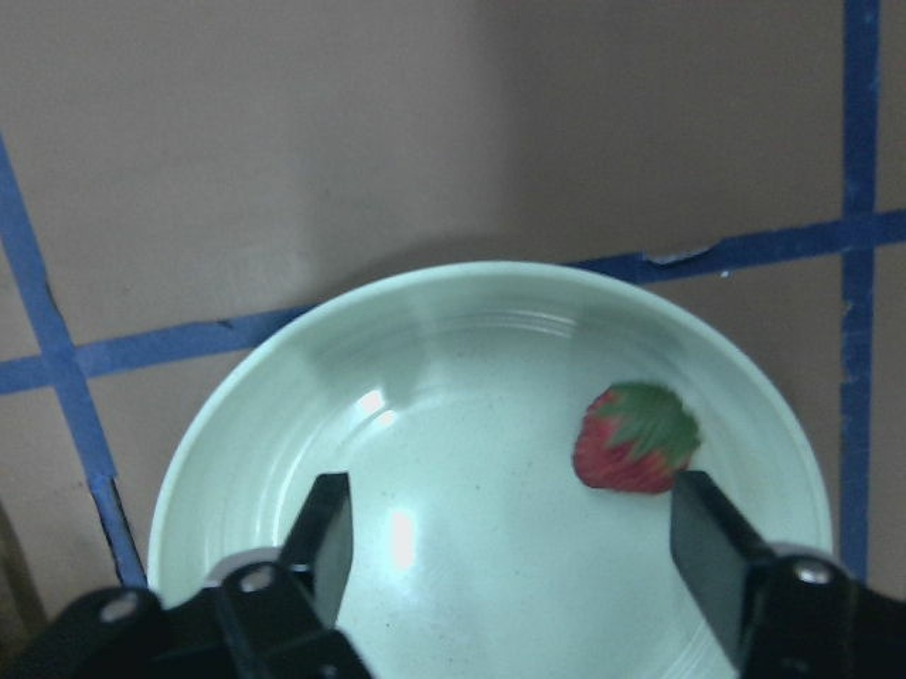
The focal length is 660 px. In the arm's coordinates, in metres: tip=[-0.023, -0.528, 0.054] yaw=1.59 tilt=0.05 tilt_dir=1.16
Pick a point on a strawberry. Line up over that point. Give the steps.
Strawberry: pixel (637, 439)
Spot straight below the gripper: (499, 436)
Error right in the picture ≈ 0.036 m
Error up in the picture ≈ 0.005 m
Picture right, in the arm's axes = (cos(yaw), sin(yaw)) = (cos(1.59), sin(1.59)) = (-0.019, 1.000)
Picture up, in the arm's axes = (-sin(yaw), cos(yaw)) = (-1.000, -0.019)
Move = error right × picture right + error up × picture up = 0.036 × (-0.019, 1.000) + 0.005 × (-1.000, -0.019) = (-0.006, 0.036) m
New position = tip + move = (-0.023, -0.528) + (-0.006, 0.036) = (-0.029, -0.492) m
Distance to move = √((-0.006)² + 0.036²) = 0.036 m
Already lined up (within 0.02 m)? 0.036 ≥ 0.02, so no
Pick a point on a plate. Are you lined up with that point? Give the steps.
Plate: pixel (442, 382)
Spot straight below the gripper: (499, 436)
Error right in the picture ≈ -0.017 m
Error up in the picture ≈ 0.017 m
Picture right, in the arm's axes = (cos(yaw), sin(yaw)) = (cos(1.59), sin(1.59)) = (-0.019, 1.000)
Picture up, in the arm's axes = (-sin(yaw), cos(yaw)) = (-1.000, -0.019)
Move = error right × picture right + error up × picture up = -0.017 × (-0.019, 1.000) + 0.017 × (-1.000, -0.019) = (-0.017, -0.017) m
New position = tip + move = (-0.023, -0.528) + (-0.017, -0.017) = (-0.040, -0.545) m
Distance to move = √((-0.017)² + (-0.017)²) = 0.024 m
Lined up (within 0.02 m)? 0.024 ≥ 0.02, so no
